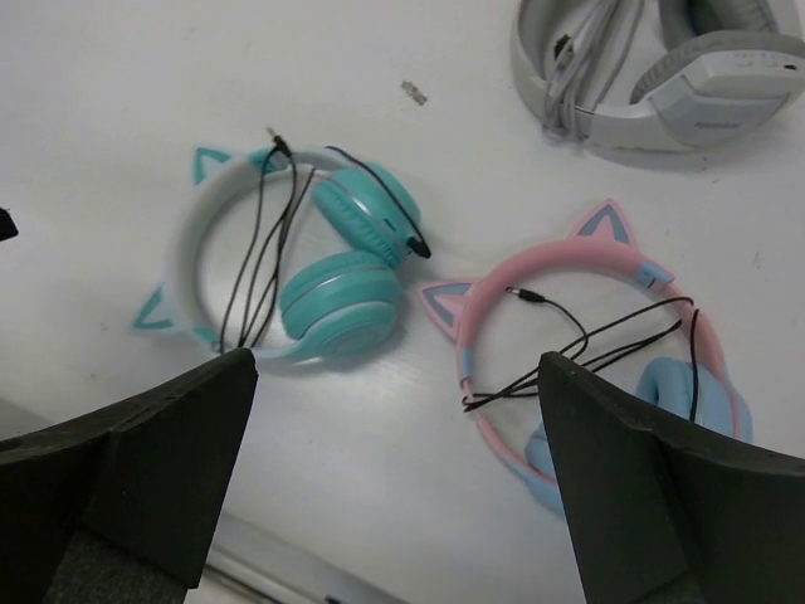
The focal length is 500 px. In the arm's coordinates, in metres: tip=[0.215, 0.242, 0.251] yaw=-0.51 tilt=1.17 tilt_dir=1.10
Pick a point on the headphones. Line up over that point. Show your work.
Headphones: at (341, 296)
Where the gripper would land: (440, 415)
Offset right in the picture ≈ -0.059 m
Offset up in the picture ≈ 0.070 m
Picture right, in the arm's axes = (cos(yaw), sin(yaw)) = (cos(-0.51), sin(-0.51)) = (0.873, -0.488)
Picture up, in the arm's axes = (-sin(yaw), cos(yaw)) = (0.488, 0.873)
Move = offset right · picture right + offset up · picture up = -0.059 · (0.873, -0.488) + 0.070 · (0.488, 0.873) = (-0.017, 0.090) m
Target = tip + move = (0.215, 0.242) + (-0.017, 0.090) = (0.198, 0.332) m
Length of the move = √((-0.017)² + 0.090²) = 0.092 m
Already lined up (within 0.02 m)? 0.092 ≥ 0.02, so no
